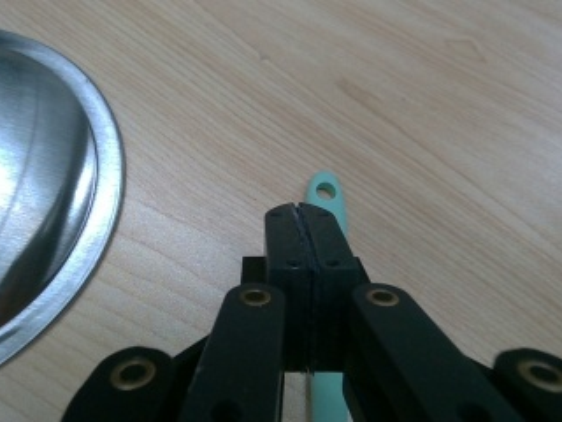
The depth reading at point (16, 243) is 0.13 meters.
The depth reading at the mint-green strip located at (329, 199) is 0.15 meters.
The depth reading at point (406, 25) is 0.19 meters.
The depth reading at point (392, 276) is 0.14 meters.
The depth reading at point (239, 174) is 0.15 meters.
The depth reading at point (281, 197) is 0.15 meters.
